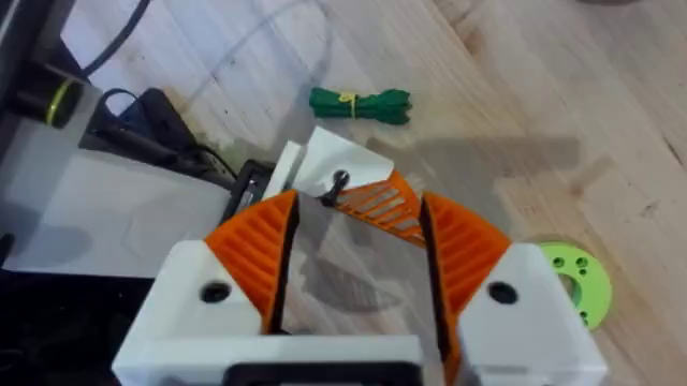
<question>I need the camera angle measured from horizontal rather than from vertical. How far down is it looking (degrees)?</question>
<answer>about 75 degrees</answer>
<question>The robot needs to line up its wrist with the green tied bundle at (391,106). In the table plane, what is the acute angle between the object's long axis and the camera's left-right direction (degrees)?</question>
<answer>about 7 degrees</answer>
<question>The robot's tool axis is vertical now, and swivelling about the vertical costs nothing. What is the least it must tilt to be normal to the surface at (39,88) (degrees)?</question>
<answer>about 37 degrees</answer>
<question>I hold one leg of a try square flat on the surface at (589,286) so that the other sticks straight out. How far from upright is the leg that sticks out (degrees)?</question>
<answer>about 0 degrees</answer>
